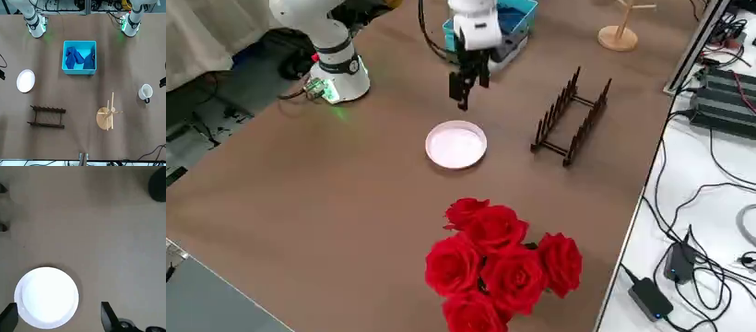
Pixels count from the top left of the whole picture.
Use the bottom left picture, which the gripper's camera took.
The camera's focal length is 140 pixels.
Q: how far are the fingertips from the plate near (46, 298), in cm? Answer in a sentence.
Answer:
I'd put it at 29.3 centimeters.
